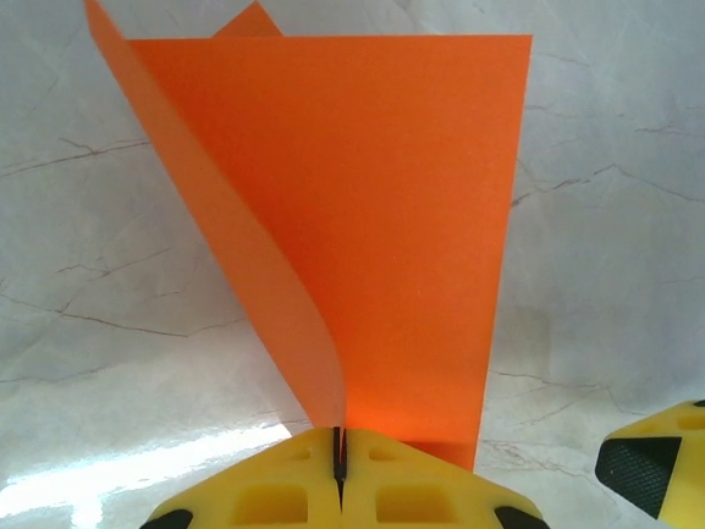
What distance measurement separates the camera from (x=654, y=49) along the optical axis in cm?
17.7

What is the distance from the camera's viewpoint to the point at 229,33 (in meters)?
0.121

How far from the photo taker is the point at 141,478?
0.418 ft

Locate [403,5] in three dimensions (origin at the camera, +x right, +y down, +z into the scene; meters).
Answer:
(0.015, -0.074, 0.138)

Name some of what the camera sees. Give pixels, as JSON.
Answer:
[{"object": "paper plane", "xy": [381, 213]}]

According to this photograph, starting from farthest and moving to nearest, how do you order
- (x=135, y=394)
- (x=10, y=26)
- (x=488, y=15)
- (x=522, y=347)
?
(x=522, y=347) → (x=488, y=15) → (x=135, y=394) → (x=10, y=26)

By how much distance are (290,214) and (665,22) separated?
0.528 feet

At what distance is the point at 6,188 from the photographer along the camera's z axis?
10.7 cm

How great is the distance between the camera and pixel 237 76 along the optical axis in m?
0.111

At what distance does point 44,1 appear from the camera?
10.6 centimetres

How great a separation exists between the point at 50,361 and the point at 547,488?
0.180 m

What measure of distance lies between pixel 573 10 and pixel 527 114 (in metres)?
0.038

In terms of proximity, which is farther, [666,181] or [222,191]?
[666,181]

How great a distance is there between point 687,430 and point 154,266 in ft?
0.535

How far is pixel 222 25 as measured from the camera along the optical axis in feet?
0.396

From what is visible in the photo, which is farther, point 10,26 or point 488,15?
point 488,15

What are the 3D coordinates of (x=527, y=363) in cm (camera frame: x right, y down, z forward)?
(6.3, 3.6, 17.5)

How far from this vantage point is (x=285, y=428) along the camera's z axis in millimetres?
142
